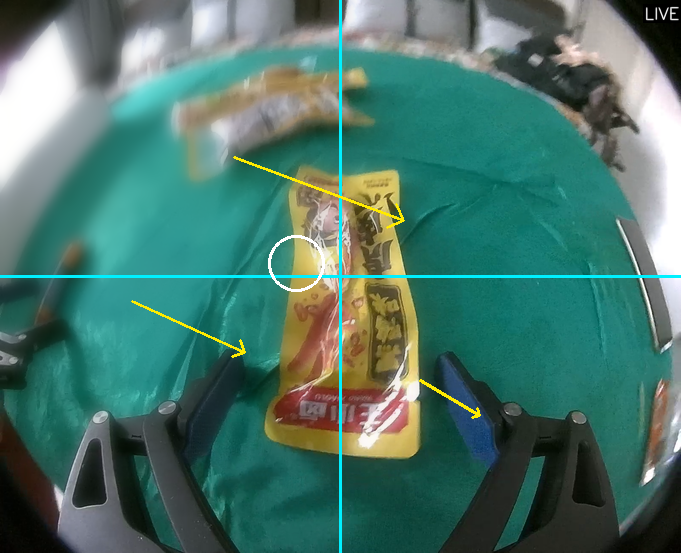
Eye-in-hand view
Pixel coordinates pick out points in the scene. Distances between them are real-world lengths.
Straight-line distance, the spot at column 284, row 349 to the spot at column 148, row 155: 259 mm.
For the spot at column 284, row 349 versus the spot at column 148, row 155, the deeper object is the spot at column 148, row 155.
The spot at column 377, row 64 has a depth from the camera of 298 mm.
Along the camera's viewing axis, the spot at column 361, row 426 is 94 mm out.
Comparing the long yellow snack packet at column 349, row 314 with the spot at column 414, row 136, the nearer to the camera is the long yellow snack packet at column 349, row 314.
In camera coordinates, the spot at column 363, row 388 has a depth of 99 mm.
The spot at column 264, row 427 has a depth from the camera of 103 mm.
